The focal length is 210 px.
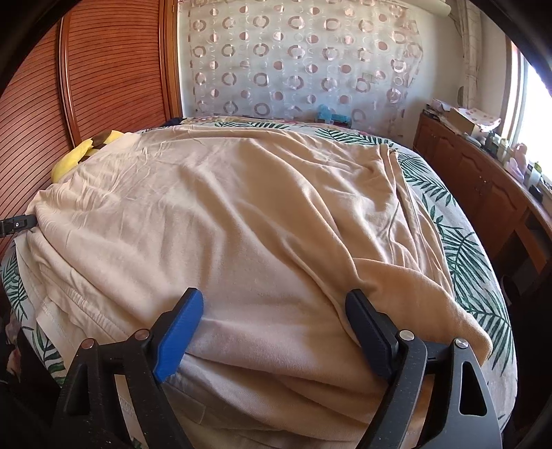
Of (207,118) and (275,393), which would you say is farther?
(207,118)

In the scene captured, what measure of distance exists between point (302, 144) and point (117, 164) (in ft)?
0.929

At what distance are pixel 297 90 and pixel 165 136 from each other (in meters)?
1.806

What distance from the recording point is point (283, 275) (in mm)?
127

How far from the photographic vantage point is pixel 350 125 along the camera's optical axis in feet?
5.716

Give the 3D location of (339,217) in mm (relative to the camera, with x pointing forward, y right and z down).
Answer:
(155, 48, -14)

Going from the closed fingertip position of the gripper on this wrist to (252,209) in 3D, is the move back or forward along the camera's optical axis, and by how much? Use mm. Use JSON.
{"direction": "forward", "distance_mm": 44}

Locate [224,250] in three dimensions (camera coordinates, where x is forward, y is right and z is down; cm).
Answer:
(14.4, -3.4, 0.9)

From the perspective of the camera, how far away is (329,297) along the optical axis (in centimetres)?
11.2

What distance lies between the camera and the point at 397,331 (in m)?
0.071

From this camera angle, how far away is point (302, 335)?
10.0 centimetres

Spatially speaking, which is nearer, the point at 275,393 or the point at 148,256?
the point at 275,393

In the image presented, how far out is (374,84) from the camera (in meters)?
1.416

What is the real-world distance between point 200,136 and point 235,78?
1890 millimetres

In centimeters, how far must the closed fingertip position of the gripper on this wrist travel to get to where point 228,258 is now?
3.9

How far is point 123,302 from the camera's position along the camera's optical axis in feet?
0.354

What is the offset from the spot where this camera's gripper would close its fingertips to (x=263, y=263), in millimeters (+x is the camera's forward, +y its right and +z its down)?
(5, -8, -20)

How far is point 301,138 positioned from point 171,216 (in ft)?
0.726

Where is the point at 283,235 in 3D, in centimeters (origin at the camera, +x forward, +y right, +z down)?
(14.7, 0.6, 0.0)

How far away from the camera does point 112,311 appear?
0.337 ft

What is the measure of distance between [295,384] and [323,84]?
83.43 inches

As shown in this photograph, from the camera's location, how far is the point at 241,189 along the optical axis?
19.9 centimetres

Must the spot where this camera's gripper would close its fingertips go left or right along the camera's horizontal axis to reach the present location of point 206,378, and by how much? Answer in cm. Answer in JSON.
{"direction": "left", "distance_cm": 3.4}

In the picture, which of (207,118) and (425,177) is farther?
(207,118)

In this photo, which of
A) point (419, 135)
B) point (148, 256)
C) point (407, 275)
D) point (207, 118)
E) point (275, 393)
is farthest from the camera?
point (419, 135)

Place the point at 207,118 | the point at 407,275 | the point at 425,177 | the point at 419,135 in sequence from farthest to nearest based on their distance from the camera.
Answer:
the point at 419,135 > the point at 207,118 > the point at 425,177 > the point at 407,275
